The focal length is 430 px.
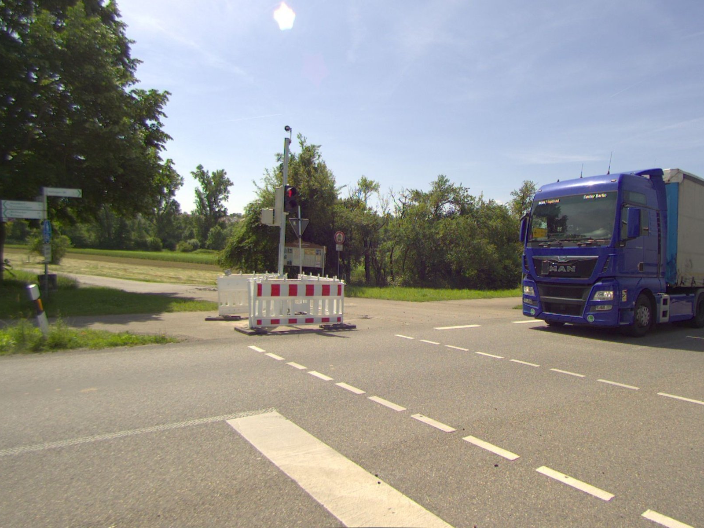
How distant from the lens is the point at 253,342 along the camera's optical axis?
822cm

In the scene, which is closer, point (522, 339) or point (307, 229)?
point (522, 339)

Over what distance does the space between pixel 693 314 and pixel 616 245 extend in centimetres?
462

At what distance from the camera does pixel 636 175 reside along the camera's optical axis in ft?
34.5

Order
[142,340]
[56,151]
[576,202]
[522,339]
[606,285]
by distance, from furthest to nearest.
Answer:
1. [56,151]
2. [576,202]
3. [606,285]
4. [522,339]
5. [142,340]

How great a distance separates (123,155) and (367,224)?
11.1 meters

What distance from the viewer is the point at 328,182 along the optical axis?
2110cm

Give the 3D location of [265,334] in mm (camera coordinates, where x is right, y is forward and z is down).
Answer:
(-1730, 8910, 1370)

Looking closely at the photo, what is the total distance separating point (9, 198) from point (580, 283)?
16488 mm

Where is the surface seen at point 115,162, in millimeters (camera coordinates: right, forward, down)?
(-8266, 15752, -3422)

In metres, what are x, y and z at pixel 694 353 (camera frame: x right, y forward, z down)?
(6.39, 7.70, 1.60)

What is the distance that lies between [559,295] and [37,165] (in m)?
15.6

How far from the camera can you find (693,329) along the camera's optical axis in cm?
1072

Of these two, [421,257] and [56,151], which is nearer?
[56,151]

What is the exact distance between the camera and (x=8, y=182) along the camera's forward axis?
1298cm

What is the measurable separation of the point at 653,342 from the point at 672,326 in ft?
11.6

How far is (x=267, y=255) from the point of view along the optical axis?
952 inches

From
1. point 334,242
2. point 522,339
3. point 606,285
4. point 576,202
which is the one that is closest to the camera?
point 522,339

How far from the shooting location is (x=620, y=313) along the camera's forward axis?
9.37 m

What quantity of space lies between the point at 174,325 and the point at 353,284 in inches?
565

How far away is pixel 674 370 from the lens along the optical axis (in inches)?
248

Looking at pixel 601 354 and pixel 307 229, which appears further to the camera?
pixel 307 229

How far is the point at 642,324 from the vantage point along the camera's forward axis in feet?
32.3
